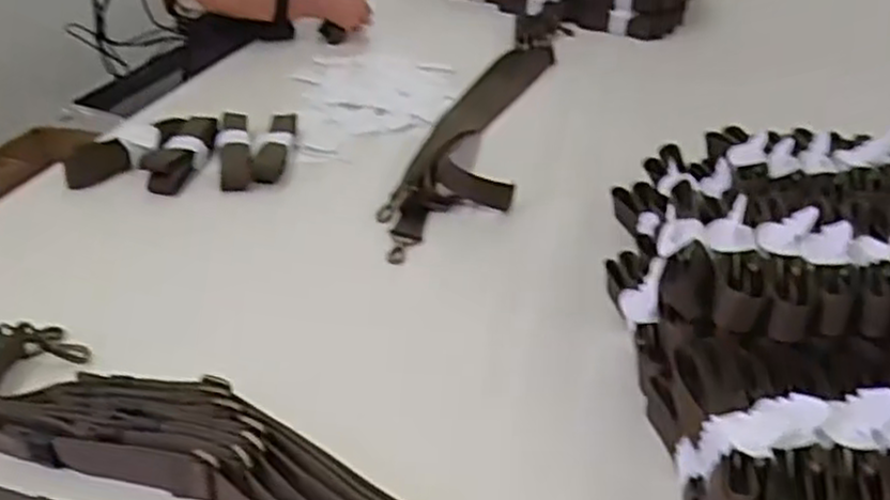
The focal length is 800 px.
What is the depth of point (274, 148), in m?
1.103
